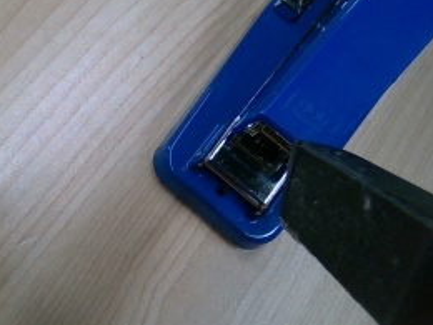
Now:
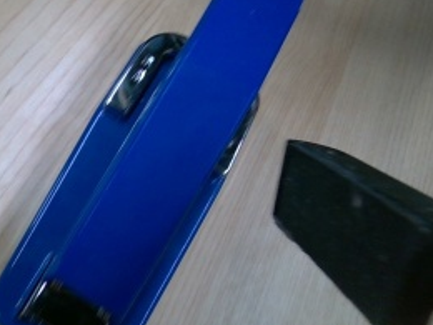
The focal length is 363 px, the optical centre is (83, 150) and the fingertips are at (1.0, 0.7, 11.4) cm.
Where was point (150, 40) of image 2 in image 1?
out of view
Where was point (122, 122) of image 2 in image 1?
[291, 23]
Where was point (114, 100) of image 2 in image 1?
out of view
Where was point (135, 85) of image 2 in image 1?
out of view
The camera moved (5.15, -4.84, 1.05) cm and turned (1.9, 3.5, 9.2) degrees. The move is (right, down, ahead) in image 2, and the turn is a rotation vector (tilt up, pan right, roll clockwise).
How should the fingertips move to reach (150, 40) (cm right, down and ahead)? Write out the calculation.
Match in image 1: out of view, so can't triangulate
Depth ~ 14.6 cm
Right of the camera = (x - centre x) * depth / focal length = (150 - 83) * 14.6 / 363 = 2.7 cm
Down from the camera = (y - centre y) * depth / focal length = (40 - 150) * 14.6 / 363 = -4.4 cm
Offset = (right, down, depth) - fingertips = (2.7, -4.4, 14.6) - (1.0, 0.7, 11.4) = (1.7, -5.1, 3.2) cm
Would closing now pinch that exact spot? no
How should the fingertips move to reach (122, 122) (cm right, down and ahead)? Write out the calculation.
Match in image 1: (291, 23)
Lens distortion: small
With the camera's turn undone = (291, 23) rotated by (-1.9, -3.5, -9.2) degrees = (240, 11)
Parallax in x = 240 - 122 = 118 px
Pixels from centre = 240 - 83 = 157 px
Depth = (focal length * move right - pixels from centre * move ahead) / parallax = (363 * 5.15 - 157 * 1.05) / 118 = (1869.45 - 164.85) / 118 = 1704.6 / 118 = 14.4 cm
Right of the camera = (x - centre x) * depth / focal length = (122 - 83) * 14.4 / 363 = 1.5 cm
Down from the camera = (y - centre y) * depth / focal length = (122 - 150) * 14.4 / 363 = -1.1 cm
Offset = (right, down, depth) - fingertips = (1.5, -1.1, 14.4) - (1.0, 0.7, 11.4) = (0.5, -1.8, 3.0) cm
Would closing now pinch that exact spot? no
